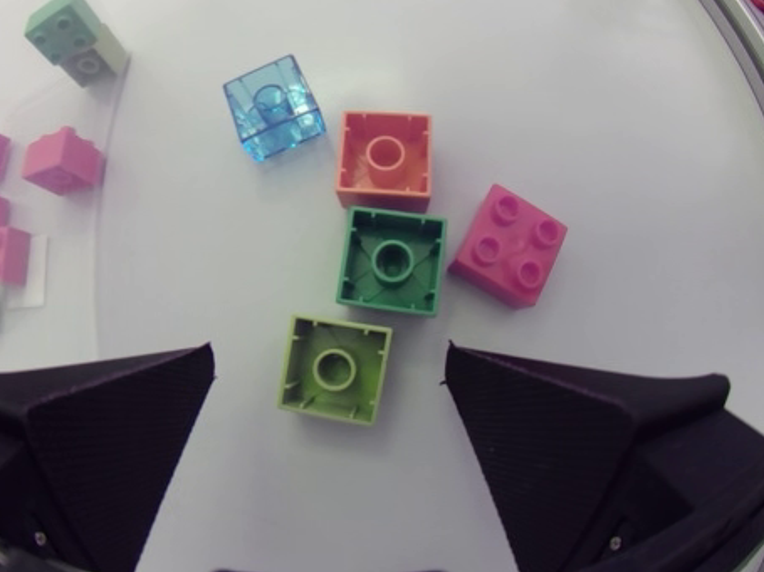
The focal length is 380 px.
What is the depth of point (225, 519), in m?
0.129
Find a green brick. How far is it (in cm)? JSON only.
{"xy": [338, 349], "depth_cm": 11.5}
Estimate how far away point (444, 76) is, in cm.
15.1
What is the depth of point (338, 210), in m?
0.146
